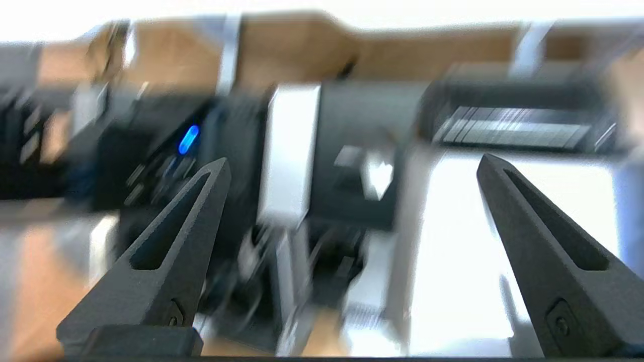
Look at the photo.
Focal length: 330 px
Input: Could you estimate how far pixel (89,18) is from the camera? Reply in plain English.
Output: Along the camera's viewing axis, pixel (89,18) is 41.2cm out.
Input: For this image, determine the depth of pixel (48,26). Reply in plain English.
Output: The picture puts pixel (48,26) at a depth of 42.9cm.
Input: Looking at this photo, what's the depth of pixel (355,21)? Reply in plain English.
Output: Pixel (355,21) lies at roughly 31.7cm from the camera.
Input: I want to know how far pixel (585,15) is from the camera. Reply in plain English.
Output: From the lens, pixel (585,15) is about 27.4cm away.
